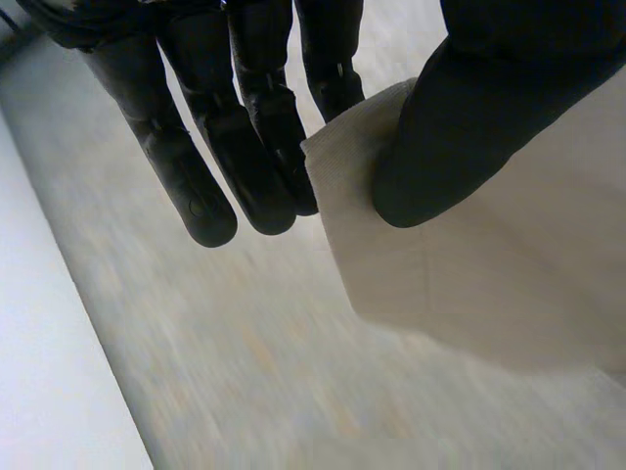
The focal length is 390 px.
| the surface at (452, 429) z distance from camera | 48.5 cm |
| the surface at (198, 354) z distance from camera | 61.8 cm |
| the surface at (567, 384) z distance from camera | 47.2 cm |
| the surface at (311, 296) z distance from camera | 60.6 cm |
| the surface at (59, 443) z distance from camera | 51.1 cm |
| the surface at (33, 414) z distance from camera | 51.1 cm |
| the surface at (198, 354)–the surface at (567, 384) distance | 52.3 cm |
| the surface at (174, 291) depth | 67.6 cm |
